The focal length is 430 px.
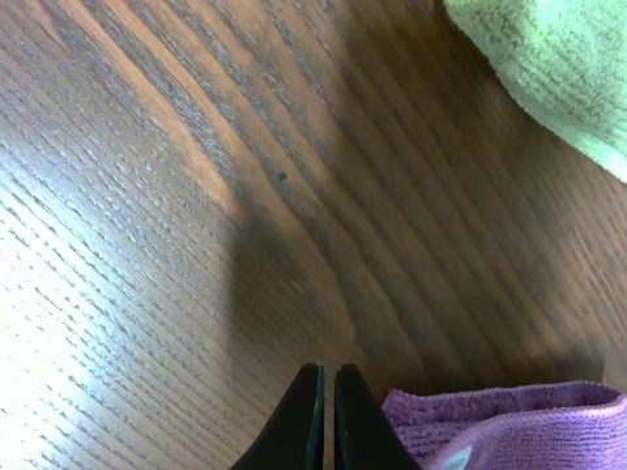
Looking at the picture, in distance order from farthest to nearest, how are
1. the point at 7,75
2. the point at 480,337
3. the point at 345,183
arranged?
the point at 480,337 → the point at 345,183 → the point at 7,75

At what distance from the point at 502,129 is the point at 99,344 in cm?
16.7

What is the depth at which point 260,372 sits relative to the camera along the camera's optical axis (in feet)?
0.500

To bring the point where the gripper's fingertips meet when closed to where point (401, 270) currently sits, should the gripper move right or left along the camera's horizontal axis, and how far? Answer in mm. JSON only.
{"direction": "right", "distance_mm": 32}

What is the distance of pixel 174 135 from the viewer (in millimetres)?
134

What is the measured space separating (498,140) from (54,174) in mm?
158

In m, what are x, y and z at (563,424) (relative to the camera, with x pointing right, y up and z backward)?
(0.090, -0.068, -0.148)

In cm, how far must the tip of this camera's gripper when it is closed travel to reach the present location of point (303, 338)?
6.0

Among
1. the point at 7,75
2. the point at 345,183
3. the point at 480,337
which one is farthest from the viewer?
the point at 480,337

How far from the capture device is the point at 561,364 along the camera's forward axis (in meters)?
0.196

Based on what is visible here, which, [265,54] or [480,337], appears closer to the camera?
[265,54]

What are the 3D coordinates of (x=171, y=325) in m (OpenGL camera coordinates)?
(-0.047, -0.030, -0.141)

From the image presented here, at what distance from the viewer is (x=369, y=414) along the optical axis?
0.225 feet

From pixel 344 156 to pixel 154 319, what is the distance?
84mm

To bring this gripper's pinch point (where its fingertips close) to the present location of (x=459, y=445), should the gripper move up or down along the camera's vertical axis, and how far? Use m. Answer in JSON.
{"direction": "down", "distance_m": 0.042}

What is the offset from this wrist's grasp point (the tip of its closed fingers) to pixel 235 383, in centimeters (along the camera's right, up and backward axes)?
(-3.0, -1.9, -5.5)

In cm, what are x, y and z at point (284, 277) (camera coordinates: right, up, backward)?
(-1.0, -1.5, -15.0)

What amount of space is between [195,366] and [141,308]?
0.027m

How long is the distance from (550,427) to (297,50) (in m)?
0.160

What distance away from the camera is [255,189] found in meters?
0.143

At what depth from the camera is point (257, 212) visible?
0.474 feet

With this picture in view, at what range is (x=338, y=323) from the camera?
0.521 feet

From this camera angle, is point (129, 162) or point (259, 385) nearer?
point (129, 162)

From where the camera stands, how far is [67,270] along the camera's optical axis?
0.130 m

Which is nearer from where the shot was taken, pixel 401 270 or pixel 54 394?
pixel 54 394

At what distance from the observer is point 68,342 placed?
0.434 ft

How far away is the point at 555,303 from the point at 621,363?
6.0cm
